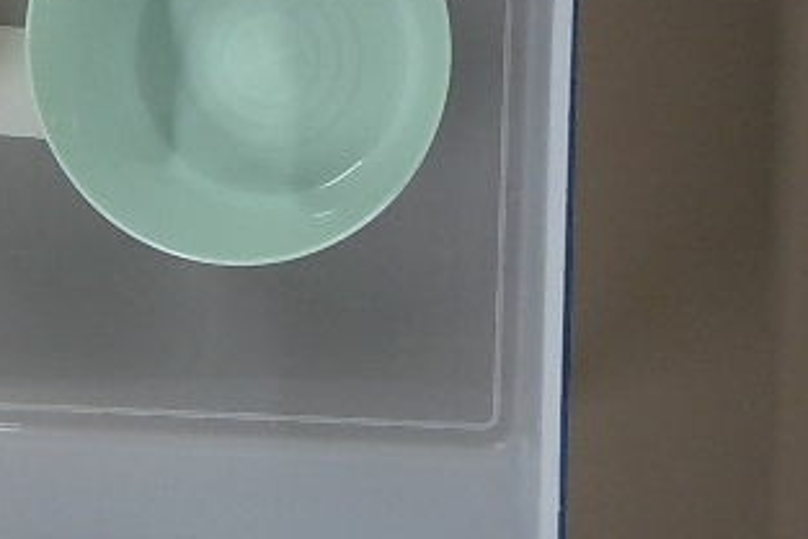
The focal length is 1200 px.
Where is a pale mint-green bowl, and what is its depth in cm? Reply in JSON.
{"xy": [241, 21], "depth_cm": 38.1}
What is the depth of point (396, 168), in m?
0.36
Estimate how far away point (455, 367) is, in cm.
38.9
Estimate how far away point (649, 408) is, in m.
0.39
